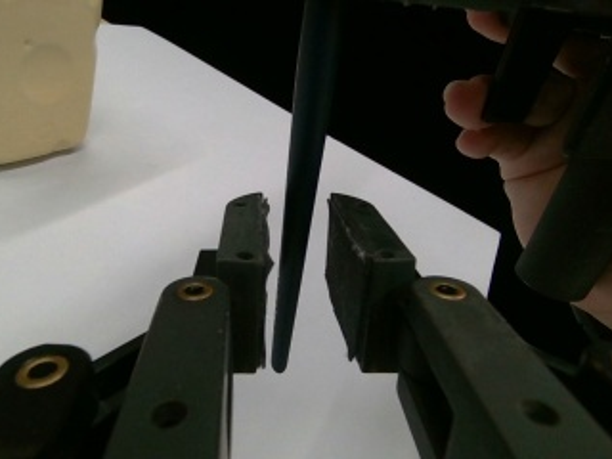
Operator: Give me the depth of the surface at (x=109, y=161). (in centimeters)
Robot: 28.6 cm
Operator: Of the surface at (x=601, y=268) and the surface at (x=169, y=62), which sits deeper in the scene?
Robot: The surface at (x=169, y=62)
Operator: Depth reading at the surface at (x=190, y=190), in centimeters?
Robot: 29.8 cm
Operator: Is the surface at (x=79, y=25) more in the foreground than the surface at (x=192, y=138)? Answer yes or no.
Robot: Yes
Operator: Depth of the surface at (x=197, y=339) from the viewer, in centimeters?
Robot: 6.2 cm
